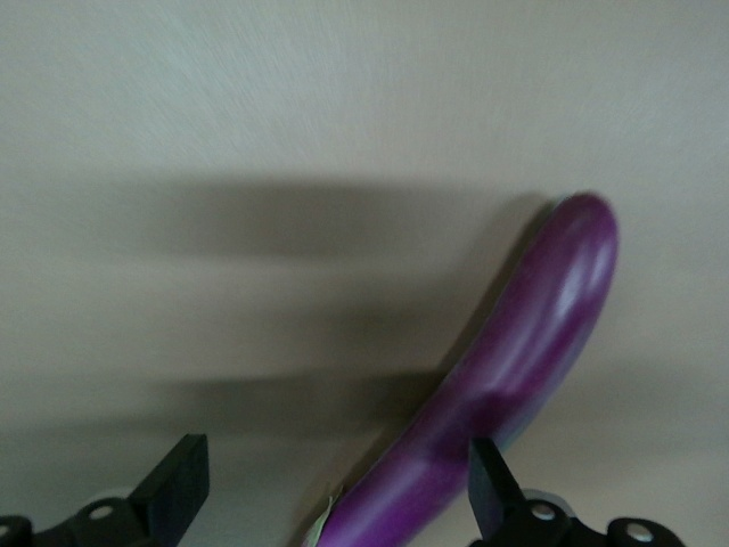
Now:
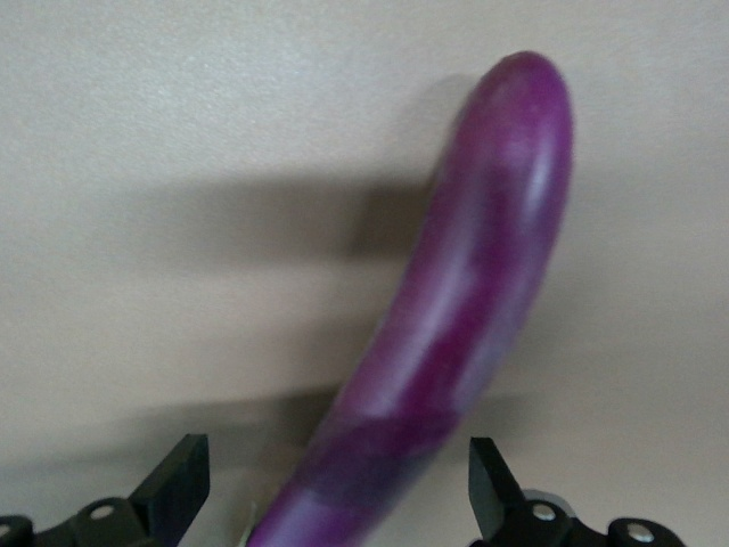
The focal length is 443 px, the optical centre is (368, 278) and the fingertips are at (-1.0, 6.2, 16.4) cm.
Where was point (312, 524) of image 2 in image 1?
[377, 520]
